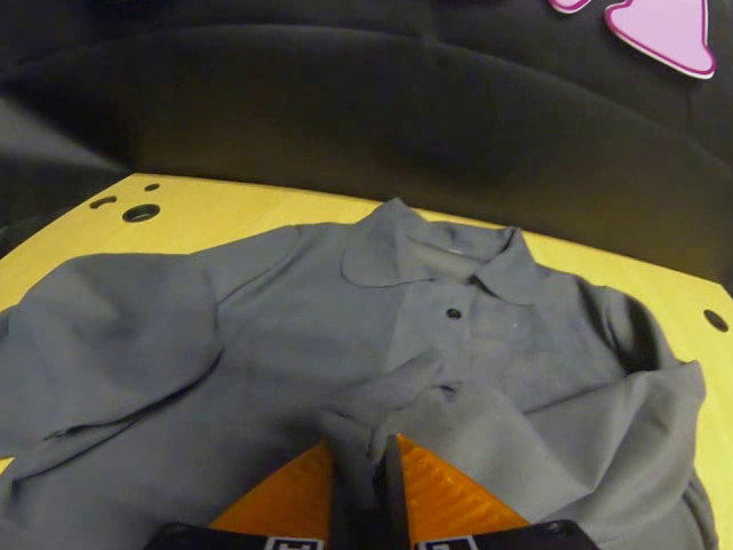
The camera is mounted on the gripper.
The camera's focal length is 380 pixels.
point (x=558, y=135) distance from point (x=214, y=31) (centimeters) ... 43.0
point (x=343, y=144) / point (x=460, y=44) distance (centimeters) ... 20.3
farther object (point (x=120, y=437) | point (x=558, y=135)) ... point (x=558, y=135)
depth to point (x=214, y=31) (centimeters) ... 30.6
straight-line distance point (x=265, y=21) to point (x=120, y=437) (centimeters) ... 46.1
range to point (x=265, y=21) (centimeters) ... 30.6
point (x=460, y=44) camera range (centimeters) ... 30.6
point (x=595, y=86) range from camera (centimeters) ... 30.7
